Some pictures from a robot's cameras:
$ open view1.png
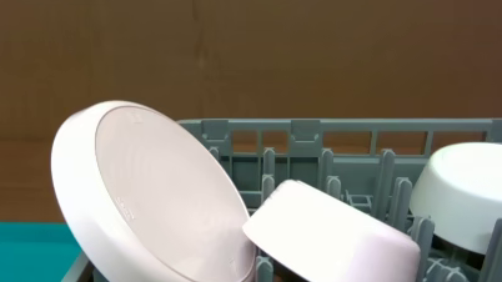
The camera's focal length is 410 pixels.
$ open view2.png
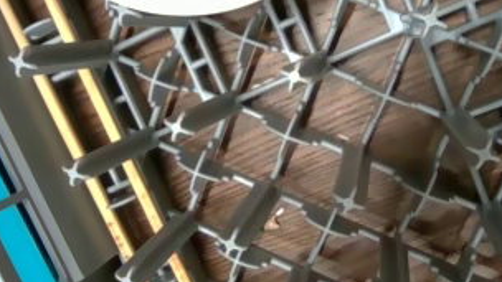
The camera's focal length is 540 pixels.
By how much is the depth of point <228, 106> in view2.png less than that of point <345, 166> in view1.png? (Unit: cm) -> 16.5 centimeters.
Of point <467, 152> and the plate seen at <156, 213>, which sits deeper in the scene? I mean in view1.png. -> Point <467, 152>.
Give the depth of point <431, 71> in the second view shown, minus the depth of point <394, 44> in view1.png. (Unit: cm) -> -30.0 centimeters.
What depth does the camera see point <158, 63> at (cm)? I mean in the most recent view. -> Roughly 29.8 centimeters.
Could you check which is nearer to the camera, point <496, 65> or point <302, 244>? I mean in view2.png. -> Point <496, 65>.
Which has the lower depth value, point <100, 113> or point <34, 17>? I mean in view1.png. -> Point <100, 113>.
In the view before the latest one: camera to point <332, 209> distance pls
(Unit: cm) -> Roughly 24.3 centimeters.
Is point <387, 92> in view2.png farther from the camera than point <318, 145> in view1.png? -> No.
